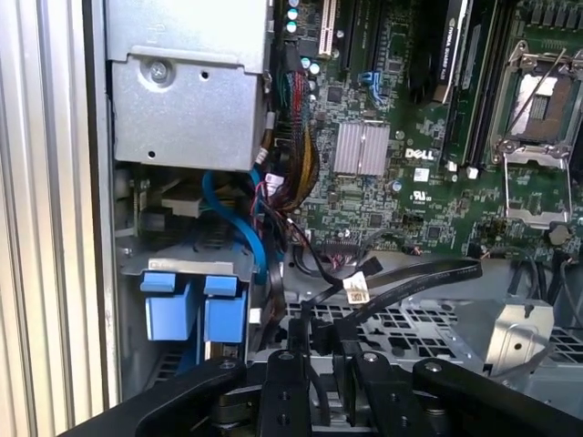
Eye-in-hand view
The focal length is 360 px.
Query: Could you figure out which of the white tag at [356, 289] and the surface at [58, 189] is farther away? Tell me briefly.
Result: The more distant is the surface at [58, 189].
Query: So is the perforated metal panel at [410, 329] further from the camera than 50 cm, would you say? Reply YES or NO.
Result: NO.
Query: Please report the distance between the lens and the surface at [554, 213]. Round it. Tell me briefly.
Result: It's roughly 31 cm from the lens.
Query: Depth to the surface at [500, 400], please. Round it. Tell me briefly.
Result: The camera is 9 cm from the surface at [500, 400].
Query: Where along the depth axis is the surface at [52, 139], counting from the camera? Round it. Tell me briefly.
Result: Somewhere near 31 cm.
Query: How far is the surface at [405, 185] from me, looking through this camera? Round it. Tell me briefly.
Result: The depth is 32 cm.
